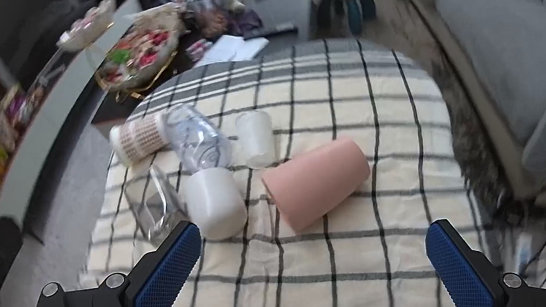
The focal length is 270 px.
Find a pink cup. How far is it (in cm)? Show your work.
Location: (312, 183)
Endpoints: (276, 205), (363, 152)
Span in the image = sqrt((363 - 276)^2 + (205 - 152)^2) = 102 px
Physical span ≈ 10.8 cm
Distance = focal length * physical span / span in the image = 270 * 10.8 / 102 = 28.6 cm
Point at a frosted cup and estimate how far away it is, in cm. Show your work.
Location: (254, 125)
Endpoints: (251, 111), (260, 167)
Span in the image = sqrt((260 - 251)^2 + (167 - 111)^2) = 57 px
Physical span ≈ 7.6 cm
Distance = focal length * physical span / span in the image = 270 * 7.6 / 57 = 36.0 cm
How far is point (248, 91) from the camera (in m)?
0.453
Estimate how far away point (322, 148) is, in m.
0.295
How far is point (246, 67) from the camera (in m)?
0.495
